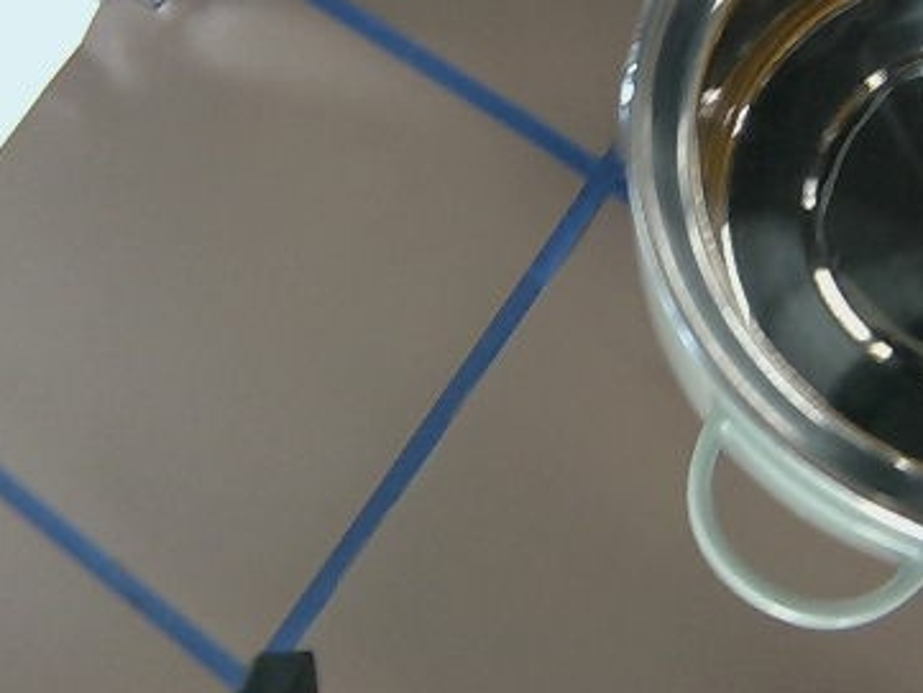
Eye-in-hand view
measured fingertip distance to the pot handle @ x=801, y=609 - 16.7 cm
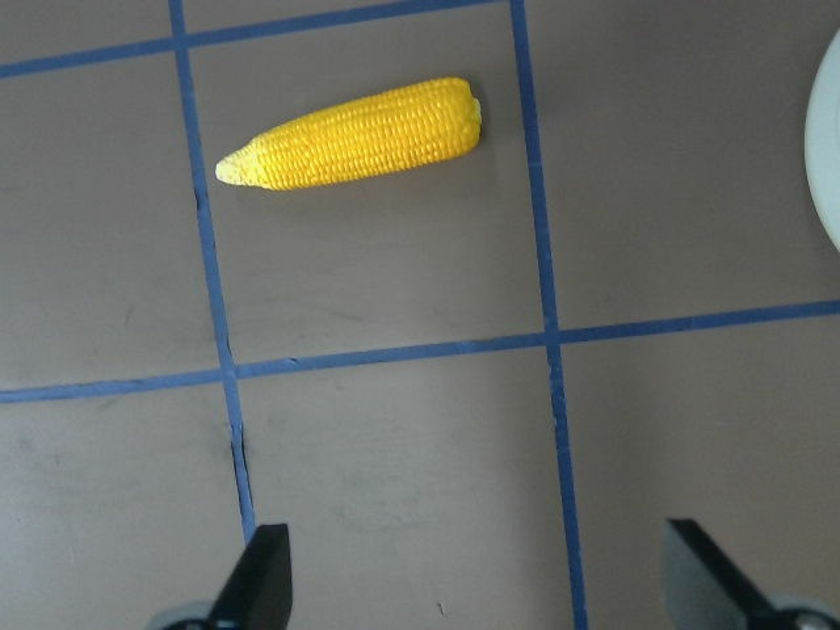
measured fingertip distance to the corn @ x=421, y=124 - 28.2 cm
